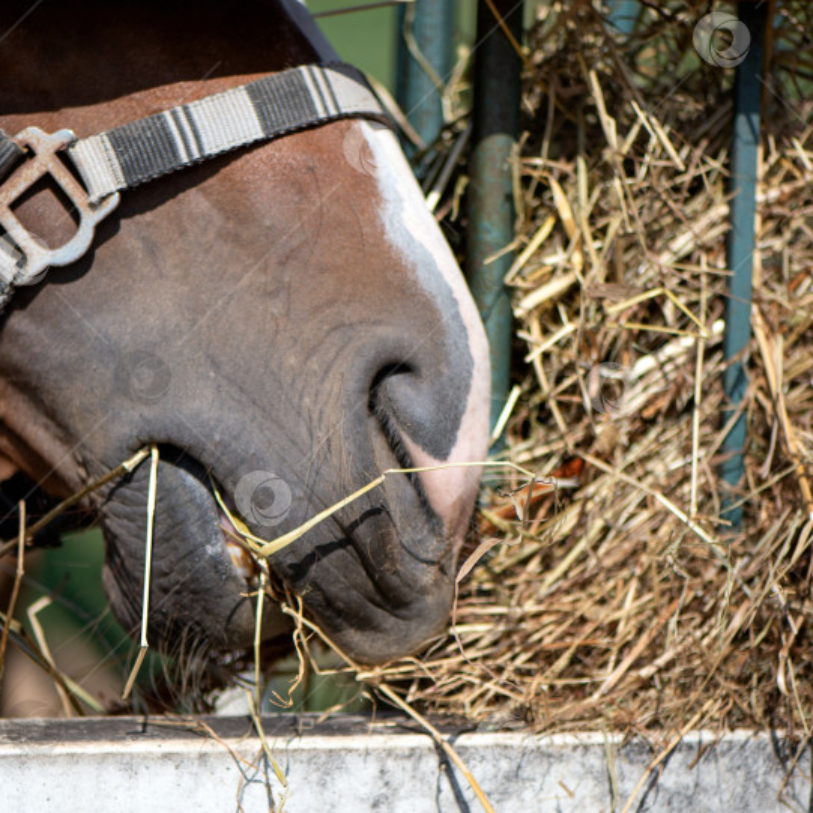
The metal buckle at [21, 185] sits 51.4 cm from the camera.
